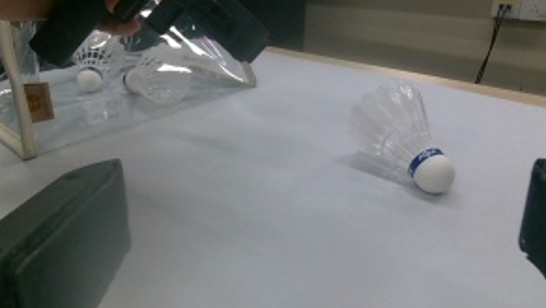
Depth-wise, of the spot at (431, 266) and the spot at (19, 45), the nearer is the spot at (431, 266).
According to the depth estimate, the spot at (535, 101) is 0.434 meters from the camera.
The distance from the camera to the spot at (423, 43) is 1.433 meters.
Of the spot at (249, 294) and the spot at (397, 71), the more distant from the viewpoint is the spot at (397, 71).
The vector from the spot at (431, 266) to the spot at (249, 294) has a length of 0.092 meters.
